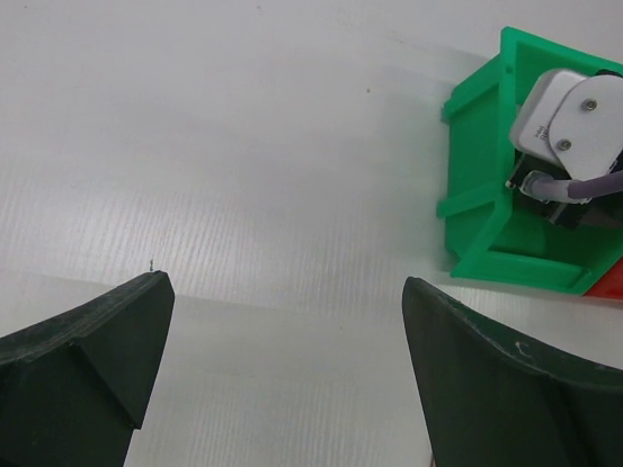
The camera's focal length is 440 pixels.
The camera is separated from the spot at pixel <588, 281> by 347 mm.
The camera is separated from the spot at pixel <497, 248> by 376 mm.
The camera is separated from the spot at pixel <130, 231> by 294 mm.
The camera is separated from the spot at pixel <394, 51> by 382 mm.
